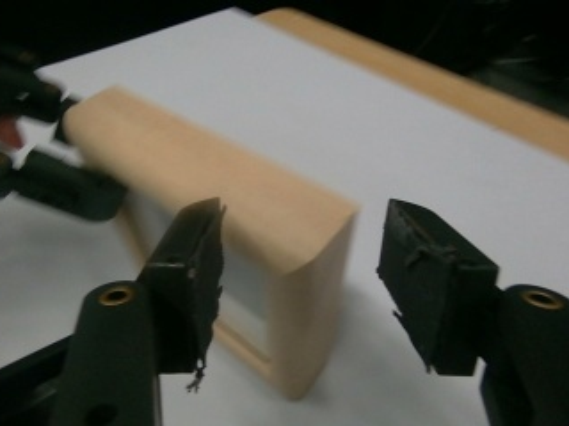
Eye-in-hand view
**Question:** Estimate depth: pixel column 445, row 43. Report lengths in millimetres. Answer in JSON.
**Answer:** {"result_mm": 1410}

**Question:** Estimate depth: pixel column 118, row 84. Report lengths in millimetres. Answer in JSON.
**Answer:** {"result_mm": 407}

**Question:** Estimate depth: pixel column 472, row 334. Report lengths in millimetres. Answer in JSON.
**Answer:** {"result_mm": 75}

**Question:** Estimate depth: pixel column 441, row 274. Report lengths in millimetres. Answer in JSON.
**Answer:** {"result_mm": 74}

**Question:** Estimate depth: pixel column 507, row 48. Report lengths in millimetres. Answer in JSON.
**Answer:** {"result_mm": 1812}

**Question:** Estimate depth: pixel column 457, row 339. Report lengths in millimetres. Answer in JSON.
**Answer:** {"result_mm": 76}

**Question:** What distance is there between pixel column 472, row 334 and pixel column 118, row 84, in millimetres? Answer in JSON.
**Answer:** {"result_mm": 428}

